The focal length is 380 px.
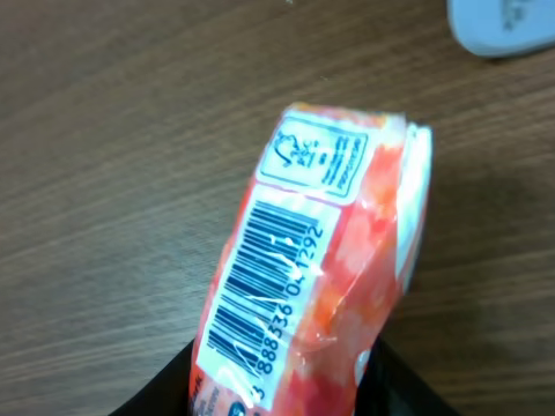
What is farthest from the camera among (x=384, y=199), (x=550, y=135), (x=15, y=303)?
(x=15, y=303)

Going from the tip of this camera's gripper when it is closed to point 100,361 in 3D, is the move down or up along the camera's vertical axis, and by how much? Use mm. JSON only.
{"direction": "down", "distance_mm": 19}

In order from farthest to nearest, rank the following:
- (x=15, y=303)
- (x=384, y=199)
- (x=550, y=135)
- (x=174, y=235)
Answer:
1. (x=15, y=303)
2. (x=174, y=235)
3. (x=550, y=135)
4. (x=384, y=199)

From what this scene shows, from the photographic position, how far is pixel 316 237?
6.1cm

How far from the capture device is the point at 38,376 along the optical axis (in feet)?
0.466

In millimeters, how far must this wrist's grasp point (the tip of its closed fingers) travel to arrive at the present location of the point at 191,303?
43

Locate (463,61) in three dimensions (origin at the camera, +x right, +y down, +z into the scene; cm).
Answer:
(5.5, -4.3, 10.9)

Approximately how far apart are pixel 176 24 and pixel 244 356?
0.483ft

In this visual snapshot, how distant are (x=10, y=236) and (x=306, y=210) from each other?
16.3cm

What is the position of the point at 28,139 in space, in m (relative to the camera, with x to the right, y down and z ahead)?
(-0.118, -0.033, 0.180)

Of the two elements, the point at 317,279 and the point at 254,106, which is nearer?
the point at 317,279

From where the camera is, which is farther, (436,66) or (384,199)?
(436,66)

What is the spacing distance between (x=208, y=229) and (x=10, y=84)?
15.2 cm

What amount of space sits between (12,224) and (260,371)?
0.525 ft

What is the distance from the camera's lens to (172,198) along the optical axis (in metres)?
0.138

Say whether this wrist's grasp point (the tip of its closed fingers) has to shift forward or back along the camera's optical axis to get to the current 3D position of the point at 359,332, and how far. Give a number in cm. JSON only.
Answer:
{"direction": "back", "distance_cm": 3.3}

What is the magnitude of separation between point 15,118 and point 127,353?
0.448 feet

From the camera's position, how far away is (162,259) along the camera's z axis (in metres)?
0.133

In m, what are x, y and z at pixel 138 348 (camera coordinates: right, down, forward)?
(-0.047, 0.048, 0.128)

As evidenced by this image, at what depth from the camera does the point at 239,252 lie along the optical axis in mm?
65

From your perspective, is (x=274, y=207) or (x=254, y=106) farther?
(x=254, y=106)

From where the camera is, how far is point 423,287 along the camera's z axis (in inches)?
3.87

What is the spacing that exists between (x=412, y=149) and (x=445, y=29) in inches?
3.00

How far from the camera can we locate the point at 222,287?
66 millimetres

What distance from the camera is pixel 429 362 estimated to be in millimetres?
94

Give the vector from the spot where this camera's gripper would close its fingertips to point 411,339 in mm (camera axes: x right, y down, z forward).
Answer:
(32, 0, 2)

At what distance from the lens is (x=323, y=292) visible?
59mm
